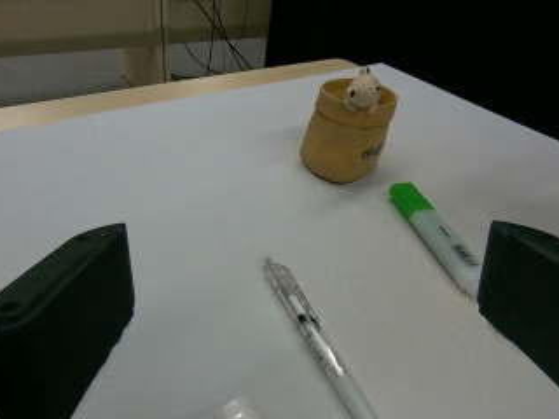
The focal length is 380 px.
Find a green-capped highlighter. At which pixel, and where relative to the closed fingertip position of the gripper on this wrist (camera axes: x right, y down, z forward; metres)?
[435, 234], offset (0.114, 0.013, 0.186)

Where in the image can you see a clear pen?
[317, 341]

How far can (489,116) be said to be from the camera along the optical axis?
1.860 ft

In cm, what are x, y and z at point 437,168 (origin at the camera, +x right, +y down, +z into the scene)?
(17.3, -4.5, 41.6)

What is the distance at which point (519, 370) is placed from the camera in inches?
9.14

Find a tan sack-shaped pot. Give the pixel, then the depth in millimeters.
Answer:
(348,131), 329 millimeters

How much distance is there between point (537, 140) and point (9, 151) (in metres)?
0.623

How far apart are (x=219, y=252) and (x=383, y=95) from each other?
208 millimetres

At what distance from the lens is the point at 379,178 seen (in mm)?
383

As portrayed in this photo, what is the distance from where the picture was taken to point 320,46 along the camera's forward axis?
138.3 cm

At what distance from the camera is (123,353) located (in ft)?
0.670

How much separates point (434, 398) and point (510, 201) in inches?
10.05

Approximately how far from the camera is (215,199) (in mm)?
320

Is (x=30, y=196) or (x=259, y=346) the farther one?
(x=30, y=196)

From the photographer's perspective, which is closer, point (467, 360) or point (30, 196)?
point (467, 360)

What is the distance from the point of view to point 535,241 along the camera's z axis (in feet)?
0.262

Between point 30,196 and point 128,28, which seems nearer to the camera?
point 30,196

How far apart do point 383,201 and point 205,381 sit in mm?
227

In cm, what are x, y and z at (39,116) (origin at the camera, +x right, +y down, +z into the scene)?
(-27.4, -10.7, 42.4)

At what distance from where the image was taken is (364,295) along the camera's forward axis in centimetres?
26.0
